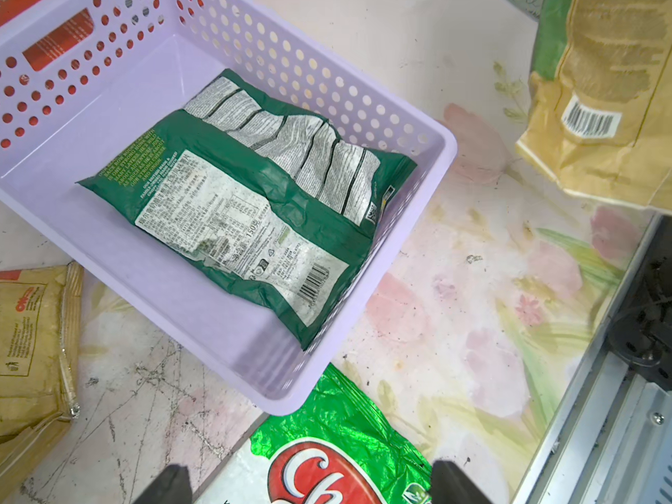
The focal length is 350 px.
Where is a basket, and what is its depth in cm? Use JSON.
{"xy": [29, 127], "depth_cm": 31.5}
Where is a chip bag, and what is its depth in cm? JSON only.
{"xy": [242, 180], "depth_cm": 31.0}
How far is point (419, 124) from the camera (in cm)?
29.7
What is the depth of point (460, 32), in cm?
45.5
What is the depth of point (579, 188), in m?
0.27
